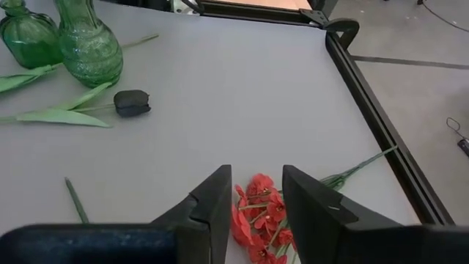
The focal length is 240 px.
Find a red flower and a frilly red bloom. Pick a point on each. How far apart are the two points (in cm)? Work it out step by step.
Red flower: at (239, 224), depth ≈ 23.9 cm
Frilly red bloom: at (275, 206), depth ≈ 26.3 cm
Gap across the image ≈ 4.2 cm
Depth gap = 26.3 − 23.9 = 2.4 cm
Distance = √(gap across the image² + depth gap²) = √(4.2² + 2.4²) = 4.8 cm
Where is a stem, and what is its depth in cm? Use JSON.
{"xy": [78, 206], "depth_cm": 25.3}
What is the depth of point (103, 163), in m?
0.286
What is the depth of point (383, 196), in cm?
33.6
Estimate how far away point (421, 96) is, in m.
1.999
